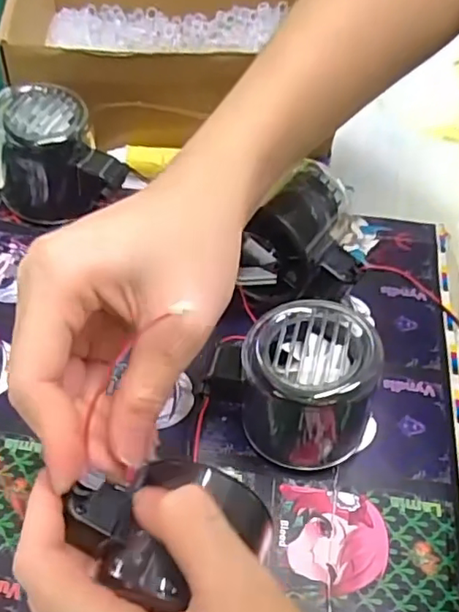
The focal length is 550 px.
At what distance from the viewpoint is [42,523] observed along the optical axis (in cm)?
15.7

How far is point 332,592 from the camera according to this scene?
21.4 centimetres

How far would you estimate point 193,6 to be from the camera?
1.709ft

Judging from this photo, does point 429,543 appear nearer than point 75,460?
No

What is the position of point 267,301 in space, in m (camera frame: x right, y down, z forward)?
(0.020, 0.002, 0.318)

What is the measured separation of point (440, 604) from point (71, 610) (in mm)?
164

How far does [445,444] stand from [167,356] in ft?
0.53

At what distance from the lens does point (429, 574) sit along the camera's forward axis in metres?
0.23

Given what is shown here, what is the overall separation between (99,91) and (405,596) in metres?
0.32

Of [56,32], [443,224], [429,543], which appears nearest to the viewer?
[429,543]

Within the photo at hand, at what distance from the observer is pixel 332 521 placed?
0.775 ft

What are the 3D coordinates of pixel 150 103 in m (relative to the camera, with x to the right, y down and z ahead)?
(-0.051, -0.116, 0.371)

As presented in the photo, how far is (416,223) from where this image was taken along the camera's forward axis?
375 mm

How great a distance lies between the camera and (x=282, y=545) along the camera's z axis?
0.23 m

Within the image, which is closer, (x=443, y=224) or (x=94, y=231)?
(x=94, y=231)

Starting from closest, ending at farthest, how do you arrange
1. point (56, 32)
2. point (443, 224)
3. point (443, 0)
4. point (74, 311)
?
point (74, 311) < point (443, 0) < point (443, 224) < point (56, 32)

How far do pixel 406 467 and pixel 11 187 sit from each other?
0.28 m

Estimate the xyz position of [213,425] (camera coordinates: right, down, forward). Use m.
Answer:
(-0.008, 0.061, 0.268)

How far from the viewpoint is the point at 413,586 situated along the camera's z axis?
0.22m

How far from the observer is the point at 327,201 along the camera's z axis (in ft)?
1.04

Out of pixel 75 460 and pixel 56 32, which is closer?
pixel 75 460

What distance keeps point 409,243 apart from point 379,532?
0.625 feet

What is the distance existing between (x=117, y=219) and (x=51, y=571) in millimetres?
114
